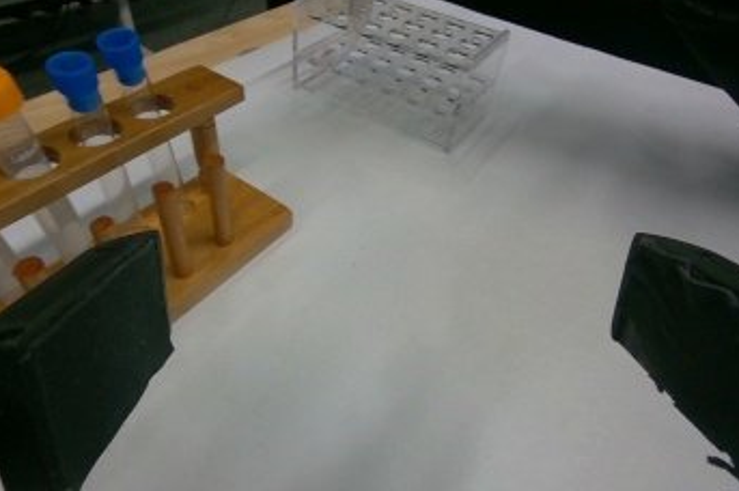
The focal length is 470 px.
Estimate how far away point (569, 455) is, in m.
0.209
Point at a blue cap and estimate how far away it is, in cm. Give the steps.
Location: (117, 41)
Edges: (109, 63), (139, 48)
Apparent span = sqrt((139 - 109)**2 + (63 - 48)**2) = 34 px
Actual span ~ 1.4 cm
Distance from the camera = focal length * actual span / apparent span = 470 * 1.4 / 34 = 19.4 cm
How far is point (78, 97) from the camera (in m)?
0.184
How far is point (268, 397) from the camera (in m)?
0.217
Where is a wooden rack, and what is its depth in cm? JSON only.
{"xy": [199, 93], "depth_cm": 23.8}
